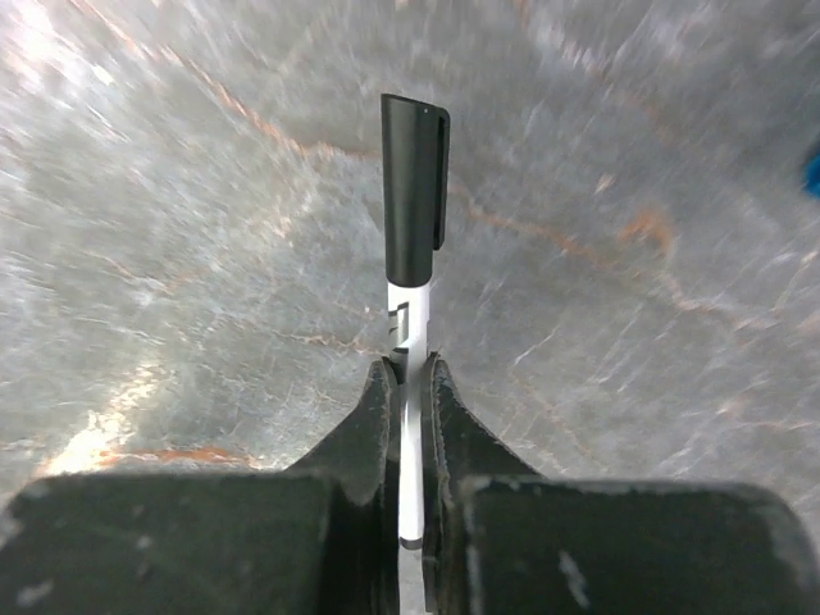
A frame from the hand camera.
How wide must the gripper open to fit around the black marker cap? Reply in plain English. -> 13 millimetres
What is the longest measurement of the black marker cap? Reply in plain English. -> It comes to about 40 millimetres.
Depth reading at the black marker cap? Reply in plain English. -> The depth is 108 millimetres.
